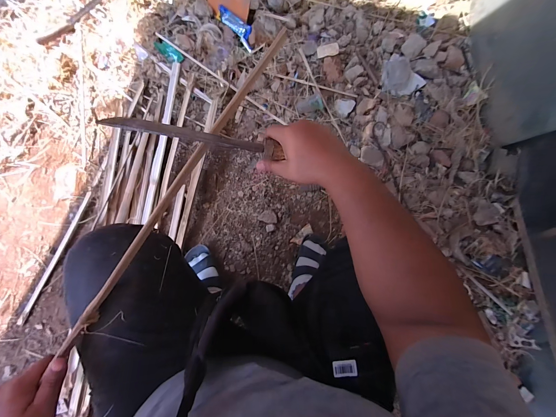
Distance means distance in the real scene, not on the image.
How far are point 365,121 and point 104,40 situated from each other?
103.1 centimetres

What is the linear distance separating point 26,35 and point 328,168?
131.0cm

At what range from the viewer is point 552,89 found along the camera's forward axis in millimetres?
740

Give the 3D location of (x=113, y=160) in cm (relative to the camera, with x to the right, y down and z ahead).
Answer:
(-56.9, -16.6, 84.5)

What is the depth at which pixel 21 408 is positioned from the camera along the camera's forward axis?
305mm

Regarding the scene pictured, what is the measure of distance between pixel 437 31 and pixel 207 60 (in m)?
0.93

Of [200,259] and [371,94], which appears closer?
[200,259]

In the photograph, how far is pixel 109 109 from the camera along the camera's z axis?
92.3 centimetres

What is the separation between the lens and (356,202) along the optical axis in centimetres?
30.3

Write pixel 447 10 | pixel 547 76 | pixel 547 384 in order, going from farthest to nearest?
1. pixel 447 10
2. pixel 547 76
3. pixel 547 384

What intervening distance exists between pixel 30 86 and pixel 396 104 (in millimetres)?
1334

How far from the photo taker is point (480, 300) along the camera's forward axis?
2.330 ft

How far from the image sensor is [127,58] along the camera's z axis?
93.7 cm

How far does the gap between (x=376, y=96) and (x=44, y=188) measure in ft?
4.10

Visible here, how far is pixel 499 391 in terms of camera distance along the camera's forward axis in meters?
0.21

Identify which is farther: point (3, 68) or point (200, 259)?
point (3, 68)

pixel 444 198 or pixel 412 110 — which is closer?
pixel 444 198

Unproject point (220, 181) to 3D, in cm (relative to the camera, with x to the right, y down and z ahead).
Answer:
(-20.2, -9.6, 86.3)

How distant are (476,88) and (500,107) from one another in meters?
0.11

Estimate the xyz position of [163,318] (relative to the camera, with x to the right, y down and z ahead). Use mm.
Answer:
(-180, 172, 382)

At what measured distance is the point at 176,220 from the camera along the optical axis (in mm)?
812

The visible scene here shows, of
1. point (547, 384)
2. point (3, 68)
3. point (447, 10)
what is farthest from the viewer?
point (447, 10)

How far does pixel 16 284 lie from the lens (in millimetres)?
770
